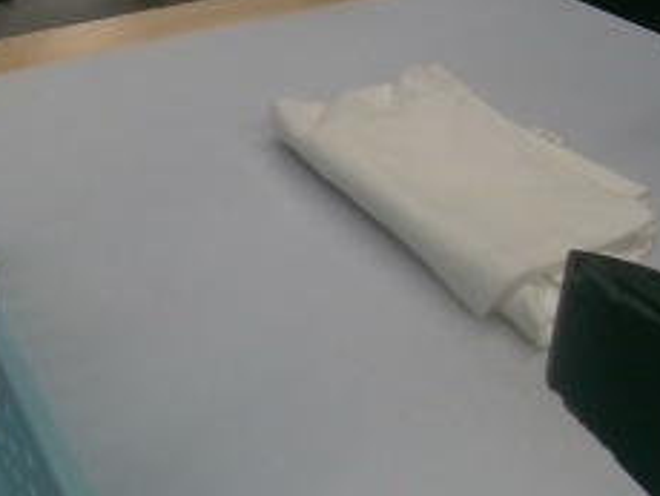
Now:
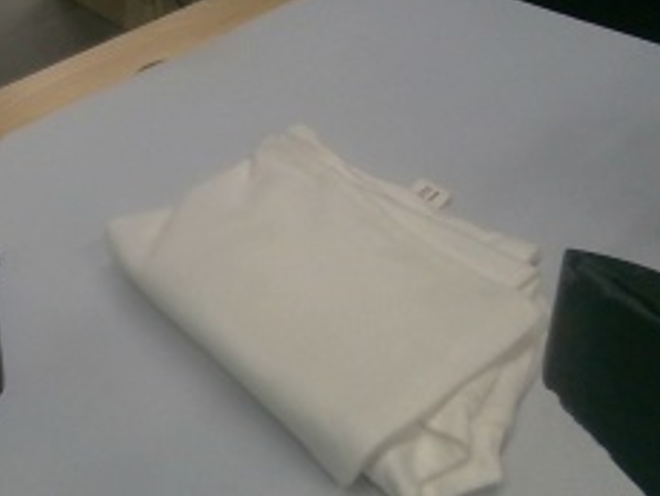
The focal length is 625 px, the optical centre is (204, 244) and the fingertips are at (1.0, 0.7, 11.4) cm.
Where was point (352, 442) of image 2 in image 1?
[497, 271]
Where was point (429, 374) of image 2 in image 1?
[558, 241]
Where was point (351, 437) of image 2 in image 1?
[497, 267]
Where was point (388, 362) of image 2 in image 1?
[524, 228]
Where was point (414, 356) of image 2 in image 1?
[546, 228]
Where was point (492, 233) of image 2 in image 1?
[605, 168]
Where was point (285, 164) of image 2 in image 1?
[428, 86]
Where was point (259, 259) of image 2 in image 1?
[409, 146]
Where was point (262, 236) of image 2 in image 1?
[410, 131]
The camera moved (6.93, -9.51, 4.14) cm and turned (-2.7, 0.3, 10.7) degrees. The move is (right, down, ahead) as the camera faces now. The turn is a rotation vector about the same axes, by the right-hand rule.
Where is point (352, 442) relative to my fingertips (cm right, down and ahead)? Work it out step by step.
In image 1: (497, 271)
Lens distortion: small
Corrected for the turn = (497, 271) rotated by (2.7, -0.3, -10.7) degrees = (491, 187)
Shift in y = 187 - 442 = -255 px
Pixels from centre = 187 - 244 = -57 px
Depth = (focal length · move down - pixels from centre · move ahead) / shift = (625 · (-9.51) - (-57) · 4.14) / (-255) = (-5943.75 - (-235.98)) / (-255) = -5707.77 / (-255) = 22.4 cm
Right of the camera = (x - centre x) · depth / focal length = (352 - 204) · 22.4 / 625 = 5.3 cm
Down from the camera = (y - centre y) · depth / focal length = (442 - 244) · 22.4 / 625 = 7.1 cm
Offset = (right, down, depth) - fingertips = (5.3, 7.1, 22.4) - (1.0, 0.7, 11.4) = (4.3, 6.4, 11.0) cm
Would the fingertips close on that exact spot? no
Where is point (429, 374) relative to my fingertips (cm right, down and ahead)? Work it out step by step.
In image 1: (558, 241)
Lens distortion: small
Corrected for the turn = (558, 241) rotated by (2.7, -0.3, -10.7) degrees = (546, 146)
Shift in y = 146 - 374 = -228 px
Pixels from centre = 146 - 244 = -98 px
Depth = (focal length · move down - pixels from centre · move ahead) / shift = (625 · (-9.51) - (-98) · 4.14) / (-228) = (-5943.75 - (-405.72)) / (-228) = -5538.03 / (-228) = 24.3 cm
Right of the camera = (x - centre x) · depth / focal length = (429 - 204) · 24.3 / 625 = 8.7 cm
Down from the camera = (y - centre y) · depth / focal length = (374 - 244) · 24.3 / 625 = 5.1 cm
Offset = (right, down, depth) - fingertips = (8.7, 5.1, 24.3) - (1.0, 0.7, 11.4) = (7.7, 4.4, 12.9) cm
Would the fingertips close on that exact spot? no
